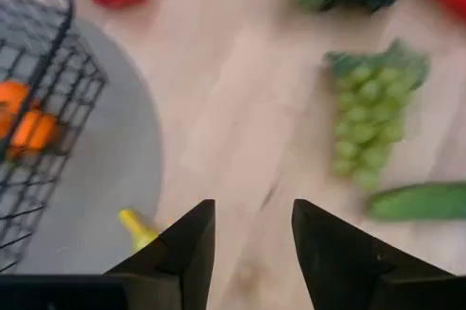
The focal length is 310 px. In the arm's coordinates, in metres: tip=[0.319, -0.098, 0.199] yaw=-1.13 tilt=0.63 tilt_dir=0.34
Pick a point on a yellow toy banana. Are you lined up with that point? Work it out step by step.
Yellow toy banana: pixel (136, 225)
Spot straight below the gripper: (219, 238)
Gap right in the image: about -0.081 m
Gap up in the image: about 0.011 m
Image right, in the arm's axes = (cos(yaw), sin(yaw)) = (cos(-1.13), sin(-1.13)) = (0.427, -0.904)
Image up, in the arm's axes = (-sin(yaw), cos(yaw)) = (0.904, 0.427)
Move = gap right * image right + gap up * image up = -0.081 * (0.427, -0.904) + 0.011 * (0.904, 0.427) = (-0.025, 0.078) m
Target = tip + move = (0.319, -0.098) + (-0.025, 0.078) = (0.294, -0.020) m
Length of the move = sqrt((-0.025)^2 + 0.078^2) = 0.082 m
Lined up (within 0.02 m)? 0.082 >= 0.02, so no
